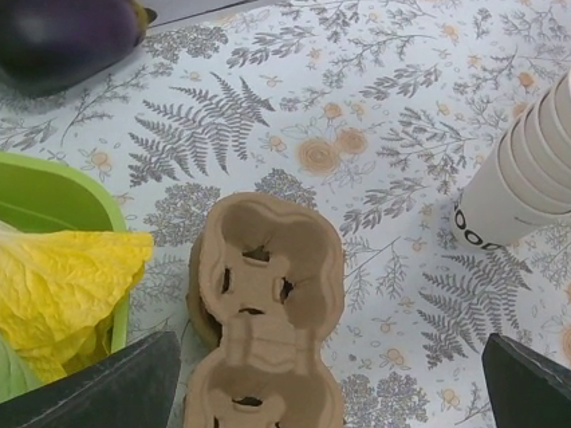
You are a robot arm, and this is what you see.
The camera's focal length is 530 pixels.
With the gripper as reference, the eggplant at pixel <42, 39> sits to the left.
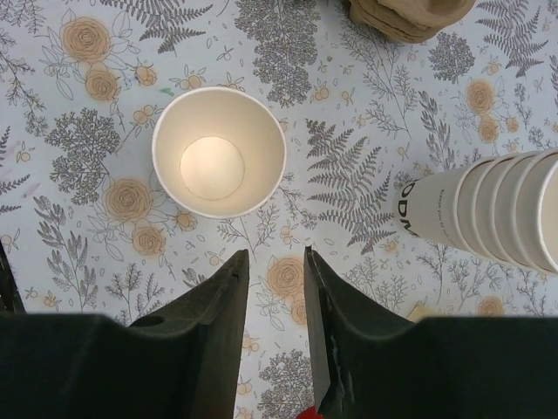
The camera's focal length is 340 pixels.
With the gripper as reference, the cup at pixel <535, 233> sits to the right.
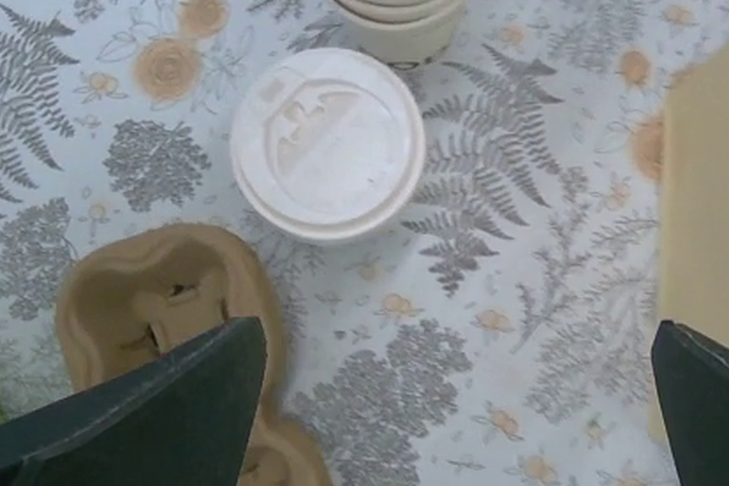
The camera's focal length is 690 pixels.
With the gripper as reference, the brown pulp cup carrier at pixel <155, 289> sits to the left.
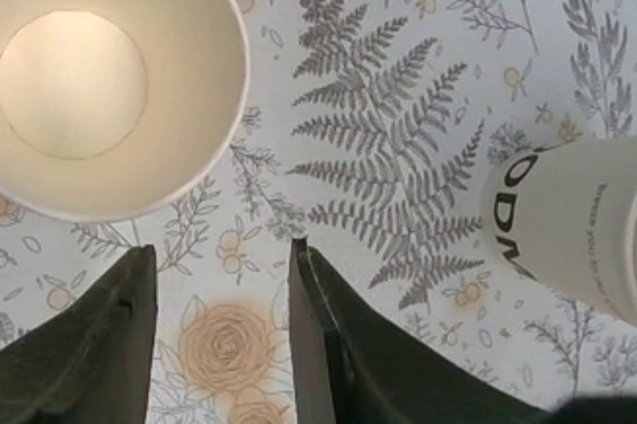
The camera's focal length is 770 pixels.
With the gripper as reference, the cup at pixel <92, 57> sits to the left.
